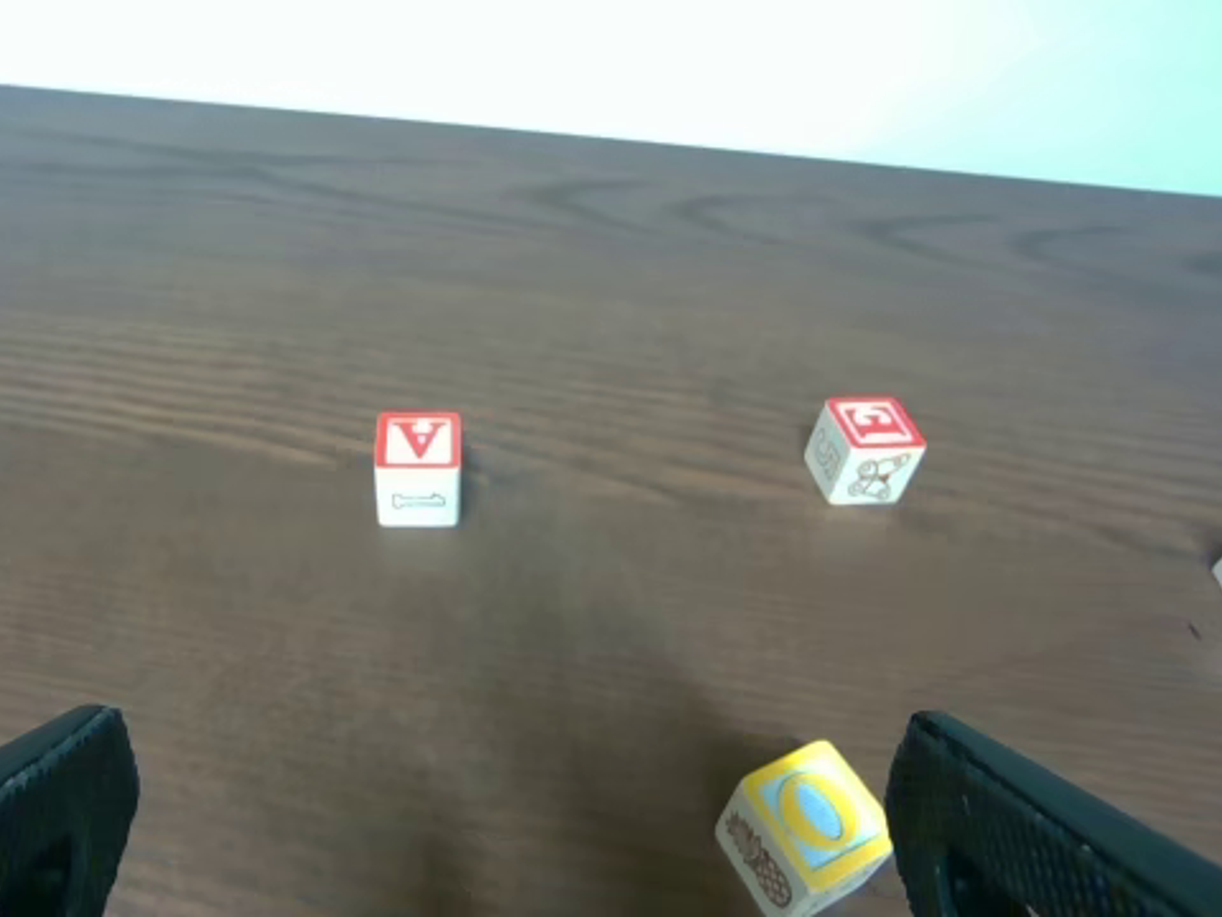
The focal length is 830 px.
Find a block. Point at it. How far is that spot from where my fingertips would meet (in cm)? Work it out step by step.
Where the fingertips would meet: pixel (497, 753), depth ≈ 9.5 cm
Block: pixel (800, 829), depth ≈ 20.2 cm
Ahead = object depth − fingertip depth = 20.2 − 9.5 = 10.7 cm
Right of the fingertips ≈ 7.4 cm
Down from the fingertips ≈ 5.7 cm
Total distance = √(ahead² + right² + down²) = √(10.7² + 7.4² + 5.7²) = 14.2 cm
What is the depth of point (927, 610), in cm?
29.3
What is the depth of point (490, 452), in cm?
33.8
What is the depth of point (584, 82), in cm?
57.1
